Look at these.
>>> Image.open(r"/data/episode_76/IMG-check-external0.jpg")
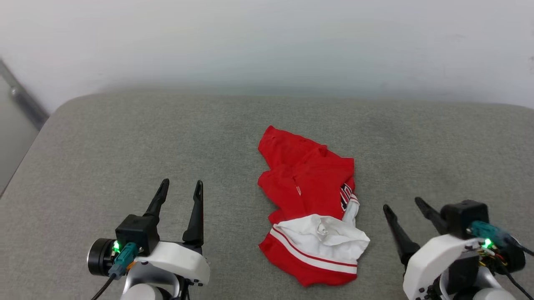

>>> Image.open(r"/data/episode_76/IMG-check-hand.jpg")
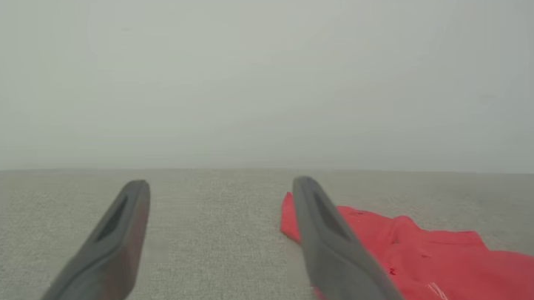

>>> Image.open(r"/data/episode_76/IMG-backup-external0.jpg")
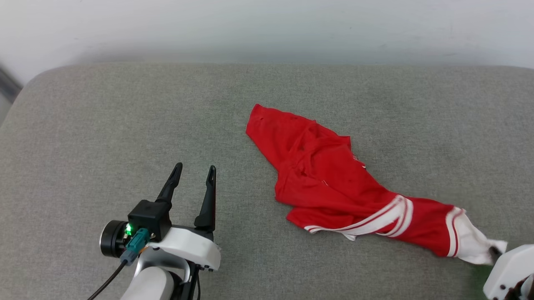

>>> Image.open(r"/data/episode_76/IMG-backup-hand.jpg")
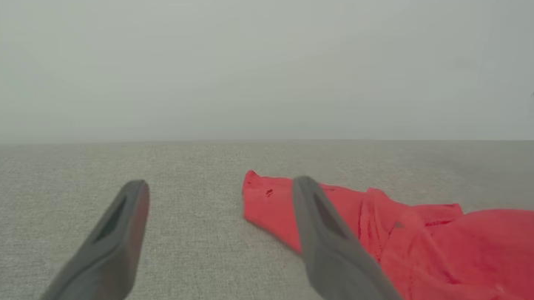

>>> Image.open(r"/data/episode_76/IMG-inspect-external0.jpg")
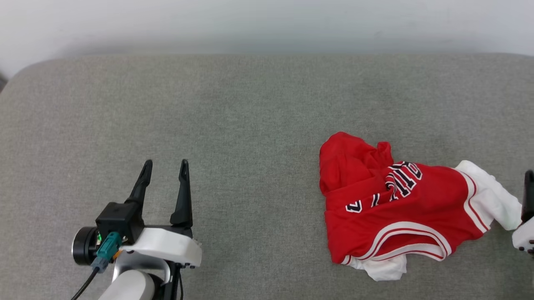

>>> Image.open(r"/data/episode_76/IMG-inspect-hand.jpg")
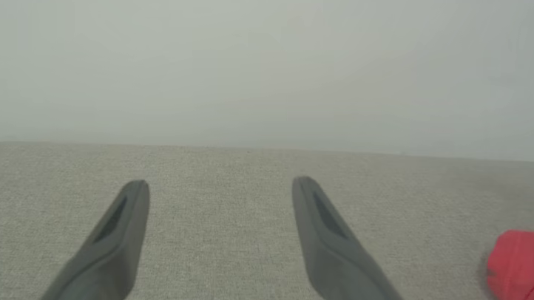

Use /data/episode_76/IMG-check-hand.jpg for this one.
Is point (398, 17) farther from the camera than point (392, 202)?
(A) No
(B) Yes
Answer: (B)
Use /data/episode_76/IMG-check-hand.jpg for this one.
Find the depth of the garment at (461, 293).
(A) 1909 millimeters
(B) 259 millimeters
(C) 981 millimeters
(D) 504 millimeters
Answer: (B)
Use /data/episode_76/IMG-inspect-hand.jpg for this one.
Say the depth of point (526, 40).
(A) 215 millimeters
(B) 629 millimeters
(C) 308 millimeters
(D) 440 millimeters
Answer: (B)
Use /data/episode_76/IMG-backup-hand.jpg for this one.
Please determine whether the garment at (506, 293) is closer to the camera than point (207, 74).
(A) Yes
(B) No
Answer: (A)
